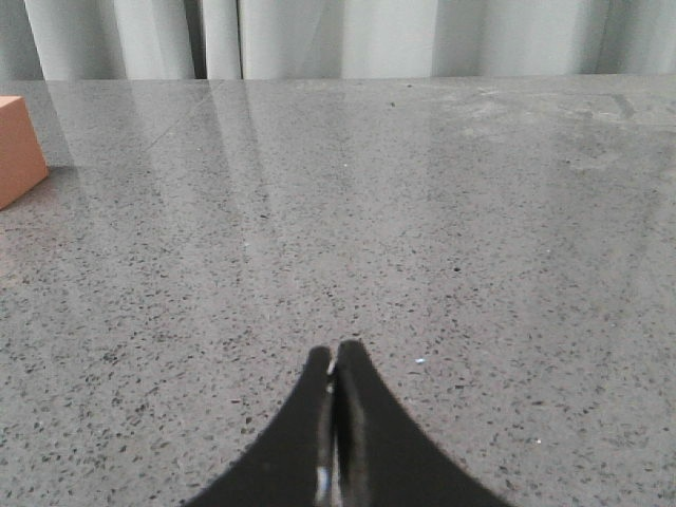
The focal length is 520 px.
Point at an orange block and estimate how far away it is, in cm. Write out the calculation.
Location: (22, 161)
Opposite edges: (23, 99), (23, 192)
Apparent size = 192 - 99 = 93 px
Real size ~ 6.4 cm
Depth = focal length * real size / apparent size = 520 * 6.4 / 93 = 35.8 cm
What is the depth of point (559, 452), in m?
0.177
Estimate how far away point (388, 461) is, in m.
0.070
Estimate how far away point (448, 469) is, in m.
0.068
